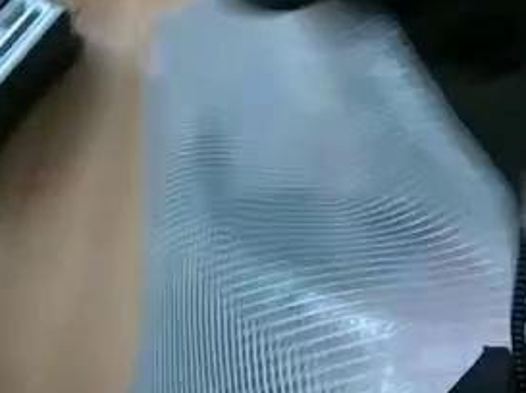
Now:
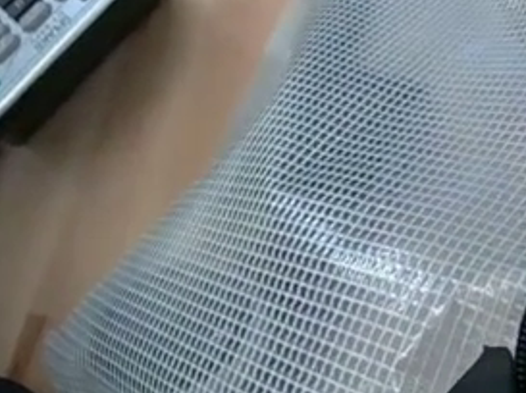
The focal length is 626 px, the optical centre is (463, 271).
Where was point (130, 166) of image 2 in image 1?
[57, 215]
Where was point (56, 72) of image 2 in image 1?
out of view
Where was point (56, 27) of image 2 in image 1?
out of view
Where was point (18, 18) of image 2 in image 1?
out of view
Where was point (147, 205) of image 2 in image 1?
[76, 250]
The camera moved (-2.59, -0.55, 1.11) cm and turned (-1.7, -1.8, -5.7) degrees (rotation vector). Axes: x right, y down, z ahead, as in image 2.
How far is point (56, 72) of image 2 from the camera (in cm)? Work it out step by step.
Same point in image 1: out of view, so can't triangulate
Depth by eye ≈ 30.3 cm
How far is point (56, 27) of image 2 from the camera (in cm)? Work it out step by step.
Same point in image 1: out of view, so can't triangulate
Depth by eye ≈ 30.1 cm
